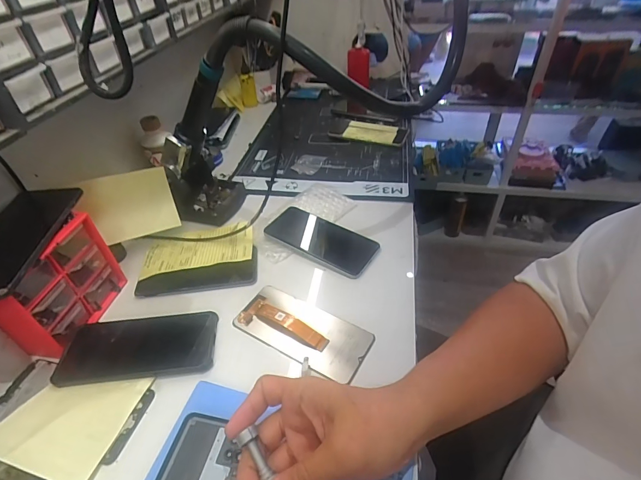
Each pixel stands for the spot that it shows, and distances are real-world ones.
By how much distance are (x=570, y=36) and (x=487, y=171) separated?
1.733 feet

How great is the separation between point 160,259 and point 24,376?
0.639 ft

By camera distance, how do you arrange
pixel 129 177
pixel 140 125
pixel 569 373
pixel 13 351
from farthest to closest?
pixel 140 125 > pixel 129 177 > pixel 13 351 > pixel 569 373

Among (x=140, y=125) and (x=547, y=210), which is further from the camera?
(x=547, y=210)

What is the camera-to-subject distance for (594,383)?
29.7 centimetres

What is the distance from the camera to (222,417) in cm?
34.2

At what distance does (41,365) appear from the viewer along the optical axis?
409 millimetres

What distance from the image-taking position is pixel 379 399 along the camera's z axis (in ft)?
0.902

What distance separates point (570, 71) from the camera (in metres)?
1.282

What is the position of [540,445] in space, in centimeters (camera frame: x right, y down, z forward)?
(20.8, 19.4, 34.3)

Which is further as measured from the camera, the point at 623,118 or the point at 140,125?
the point at 623,118

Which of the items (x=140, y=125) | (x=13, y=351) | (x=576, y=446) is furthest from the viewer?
(x=140, y=125)

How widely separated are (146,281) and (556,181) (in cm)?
150.3

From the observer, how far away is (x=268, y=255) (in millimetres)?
517

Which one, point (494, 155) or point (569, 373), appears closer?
point (569, 373)

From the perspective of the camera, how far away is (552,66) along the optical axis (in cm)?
125.3

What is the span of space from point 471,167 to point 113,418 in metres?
1.371

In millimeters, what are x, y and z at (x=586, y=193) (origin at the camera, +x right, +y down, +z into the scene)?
(1034, -179, 1412)

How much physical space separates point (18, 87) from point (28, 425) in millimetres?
307

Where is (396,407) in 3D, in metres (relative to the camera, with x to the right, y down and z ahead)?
(0.056, 0.124, 0.270)

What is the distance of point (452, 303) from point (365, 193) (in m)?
0.914

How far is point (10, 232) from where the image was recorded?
0.400m

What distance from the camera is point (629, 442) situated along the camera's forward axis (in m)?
0.257
